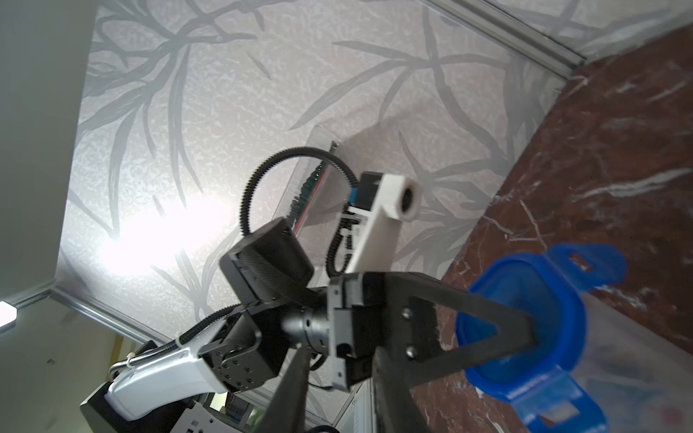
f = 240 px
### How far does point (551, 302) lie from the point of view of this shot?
Point (551, 302) appears at a camera distance of 131 mm.

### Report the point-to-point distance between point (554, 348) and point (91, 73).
As the crow flies, point (554, 348) to point (91, 73) is 902 mm.

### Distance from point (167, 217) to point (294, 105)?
Straight-line distance, point (294, 105) to point (167, 217): 433 mm.

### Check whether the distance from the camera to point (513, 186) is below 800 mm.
yes

